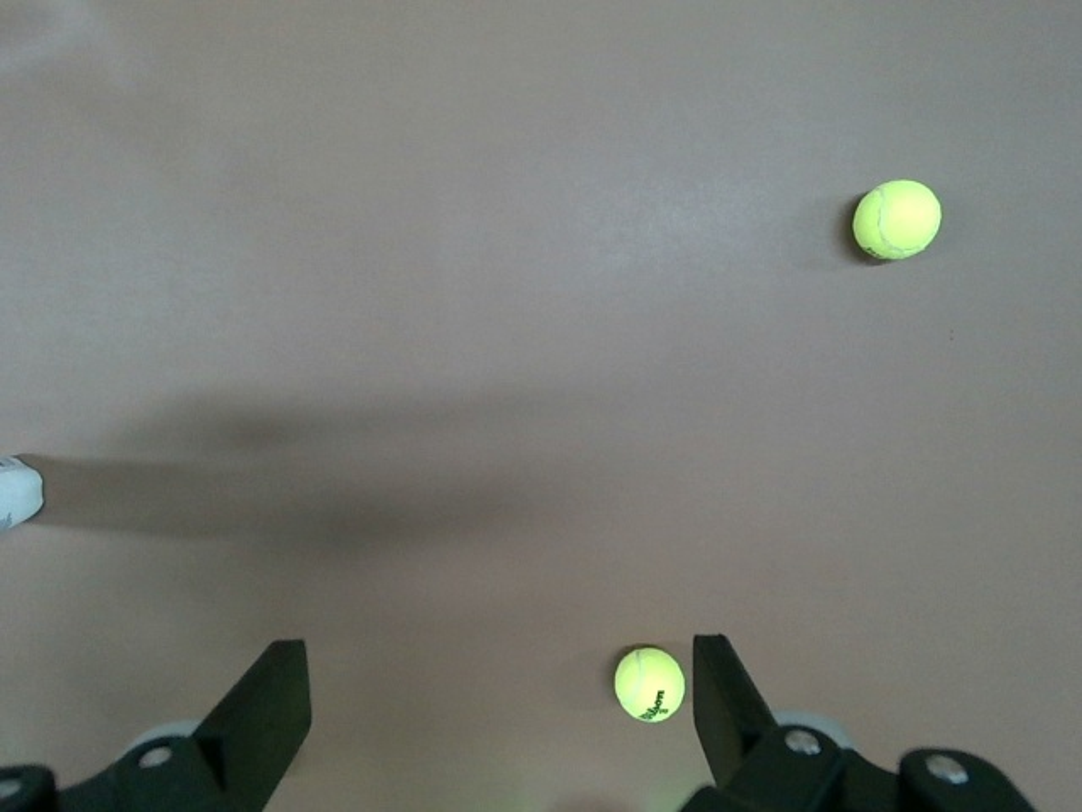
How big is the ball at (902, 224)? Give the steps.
Real span ≈ 6.4 cm
Edges: (869, 192), (923, 245)
Span in the image = √((923 - 869)² + (245 - 192)²) = 76 px
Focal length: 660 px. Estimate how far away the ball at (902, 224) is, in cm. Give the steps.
Depth = focal length · real span / span in the image = 660 · 6.4 / 76 = 55.6 cm
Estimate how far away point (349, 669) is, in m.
0.702
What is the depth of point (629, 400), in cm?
63.8
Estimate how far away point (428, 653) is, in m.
0.695
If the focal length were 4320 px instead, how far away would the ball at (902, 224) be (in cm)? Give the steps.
Depth = focal length · real span / span in the image = 4320 · 6.4 / 76 = 363.8 cm
